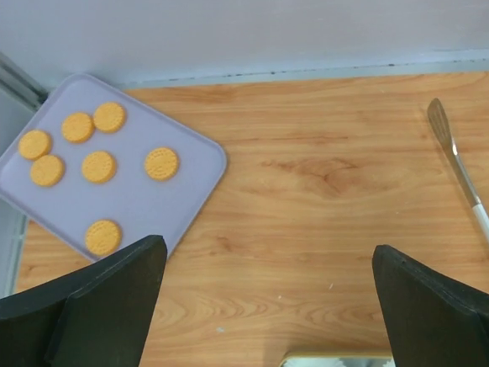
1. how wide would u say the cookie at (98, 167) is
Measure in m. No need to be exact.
About 0.05 m across.
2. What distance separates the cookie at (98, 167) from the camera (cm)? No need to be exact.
Roughly 52 cm from the viewpoint.
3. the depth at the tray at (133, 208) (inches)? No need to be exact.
Its depth is about 20 in.
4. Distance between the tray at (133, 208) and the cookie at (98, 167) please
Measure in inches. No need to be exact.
That's roughly 3 in.
